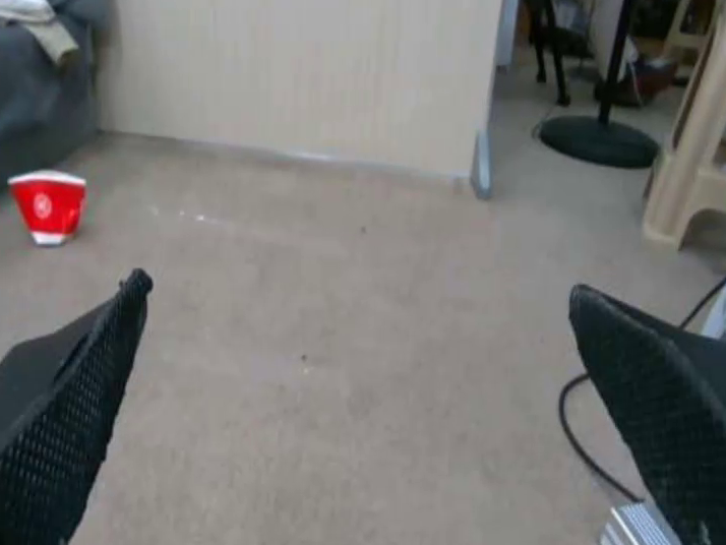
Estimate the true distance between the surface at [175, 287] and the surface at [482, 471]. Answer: 59.6 cm.
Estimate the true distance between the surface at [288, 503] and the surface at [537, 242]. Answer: 83.1 cm.
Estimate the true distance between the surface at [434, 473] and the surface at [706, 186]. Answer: 90.9 cm.
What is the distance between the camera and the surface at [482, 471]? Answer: 63.6 cm.
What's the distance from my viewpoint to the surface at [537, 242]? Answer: 118.9 cm.
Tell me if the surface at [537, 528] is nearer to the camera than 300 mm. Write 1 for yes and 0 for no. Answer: 0
